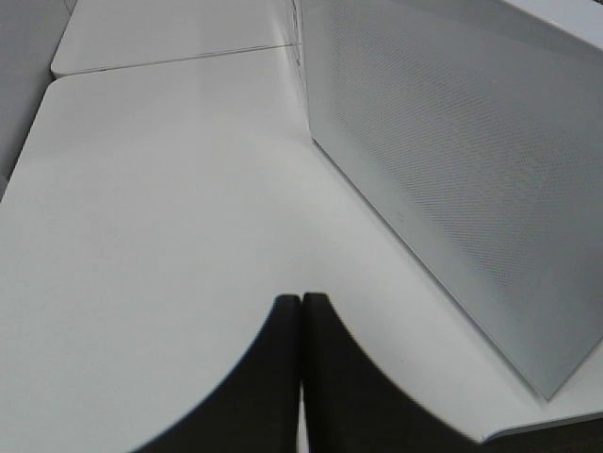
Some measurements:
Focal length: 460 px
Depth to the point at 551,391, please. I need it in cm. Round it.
Approximately 33 cm.
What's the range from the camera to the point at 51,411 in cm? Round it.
Approximately 37 cm.
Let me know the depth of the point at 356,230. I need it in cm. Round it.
Approximately 46 cm.
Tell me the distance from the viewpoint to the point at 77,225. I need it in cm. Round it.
Approximately 50 cm.
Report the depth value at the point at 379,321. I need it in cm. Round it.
Approximately 39 cm.
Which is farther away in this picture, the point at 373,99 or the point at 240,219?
The point at 240,219.
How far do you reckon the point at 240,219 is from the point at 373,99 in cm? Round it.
Approximately 19 cm.
